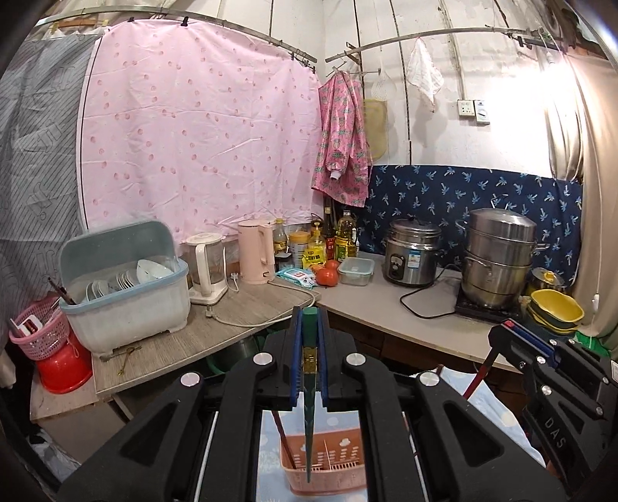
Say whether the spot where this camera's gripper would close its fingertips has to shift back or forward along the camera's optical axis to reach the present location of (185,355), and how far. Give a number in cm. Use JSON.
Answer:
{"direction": "forward", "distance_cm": 37.9}

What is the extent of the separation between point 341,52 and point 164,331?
178.5 cm

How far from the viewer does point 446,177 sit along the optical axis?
3.139 feet

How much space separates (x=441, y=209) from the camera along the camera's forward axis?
3.342ft

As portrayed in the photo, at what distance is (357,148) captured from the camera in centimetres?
115.4

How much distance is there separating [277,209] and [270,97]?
569 millimetres

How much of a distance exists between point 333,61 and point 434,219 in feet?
3.651

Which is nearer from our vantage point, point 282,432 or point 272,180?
point 282,432

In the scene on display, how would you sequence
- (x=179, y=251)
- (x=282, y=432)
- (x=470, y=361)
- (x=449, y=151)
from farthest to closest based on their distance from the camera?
(x=449, y=151)
(x=179, y=251)
(x=470, y=361)
(x=282, y=432)

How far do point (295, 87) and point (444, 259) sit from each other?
1217mm

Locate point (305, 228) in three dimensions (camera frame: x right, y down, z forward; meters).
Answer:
(-0.022, -0.122, 1.295)

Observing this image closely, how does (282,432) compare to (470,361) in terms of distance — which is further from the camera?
(470,361)

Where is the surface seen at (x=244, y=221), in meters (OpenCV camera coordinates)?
(-0.264, -0.119, 0.945)

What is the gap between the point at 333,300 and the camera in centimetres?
87.8

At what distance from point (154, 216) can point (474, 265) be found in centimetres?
110.1

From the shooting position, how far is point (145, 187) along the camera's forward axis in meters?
0.645

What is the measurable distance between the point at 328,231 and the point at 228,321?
0.715 metres

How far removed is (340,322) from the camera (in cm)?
97.5

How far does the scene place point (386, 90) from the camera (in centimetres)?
112.1

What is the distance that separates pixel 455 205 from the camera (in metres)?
0.961

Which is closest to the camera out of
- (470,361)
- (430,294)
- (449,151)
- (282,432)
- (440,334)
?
(282,432)

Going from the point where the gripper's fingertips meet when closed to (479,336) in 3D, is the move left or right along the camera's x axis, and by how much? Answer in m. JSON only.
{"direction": "right", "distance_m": 0.541}

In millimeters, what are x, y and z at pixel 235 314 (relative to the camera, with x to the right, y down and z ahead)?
(-236, 205, 716)

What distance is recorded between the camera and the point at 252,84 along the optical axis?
0.865 m

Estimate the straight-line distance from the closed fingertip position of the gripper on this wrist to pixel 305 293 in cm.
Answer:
75.7

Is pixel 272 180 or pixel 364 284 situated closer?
pixel 364 284

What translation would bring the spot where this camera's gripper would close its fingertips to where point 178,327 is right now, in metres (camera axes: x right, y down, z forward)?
(-0.391, 0.195, 0.479)
